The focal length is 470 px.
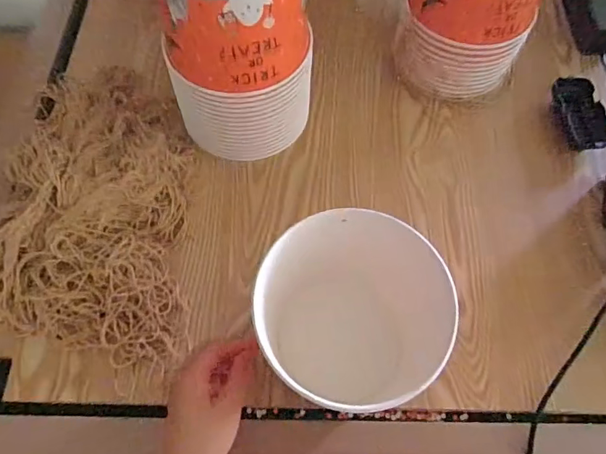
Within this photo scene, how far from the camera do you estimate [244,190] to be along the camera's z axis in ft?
1.877

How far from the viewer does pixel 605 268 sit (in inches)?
20.50

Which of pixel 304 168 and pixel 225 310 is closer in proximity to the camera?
pixel 225 310

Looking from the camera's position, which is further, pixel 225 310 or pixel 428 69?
pixel 428 69

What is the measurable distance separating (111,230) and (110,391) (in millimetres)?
166

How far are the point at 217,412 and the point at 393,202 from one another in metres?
0.313

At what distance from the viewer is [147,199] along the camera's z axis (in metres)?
0.527

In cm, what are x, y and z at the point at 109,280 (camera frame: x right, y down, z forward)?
(-19.3, 5.4, 46.7)

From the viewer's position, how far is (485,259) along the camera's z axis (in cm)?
53.8

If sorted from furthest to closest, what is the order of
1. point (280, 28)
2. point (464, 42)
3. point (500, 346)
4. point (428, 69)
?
1. point (428, 69)
2. point (464, 42)
3. point (500, 346)
4. point (280, 28)

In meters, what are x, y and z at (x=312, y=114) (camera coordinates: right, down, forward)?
(0.013, -0.151, 0.625)

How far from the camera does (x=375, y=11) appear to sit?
2.225ft

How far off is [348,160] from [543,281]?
0.880 feet

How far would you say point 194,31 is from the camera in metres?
0.424

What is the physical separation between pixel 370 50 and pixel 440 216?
277mm

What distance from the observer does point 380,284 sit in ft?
1.540

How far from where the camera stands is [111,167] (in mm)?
522

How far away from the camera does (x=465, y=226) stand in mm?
551

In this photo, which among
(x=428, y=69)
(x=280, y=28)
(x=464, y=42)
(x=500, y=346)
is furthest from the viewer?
(x=428, y=69)

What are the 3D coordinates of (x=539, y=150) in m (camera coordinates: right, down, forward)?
(0.311, -0.101, 0.612)

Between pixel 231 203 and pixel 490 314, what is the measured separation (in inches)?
12.57

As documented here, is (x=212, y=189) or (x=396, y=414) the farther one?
(x=212, y=189)

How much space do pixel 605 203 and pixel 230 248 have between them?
0.452 metres
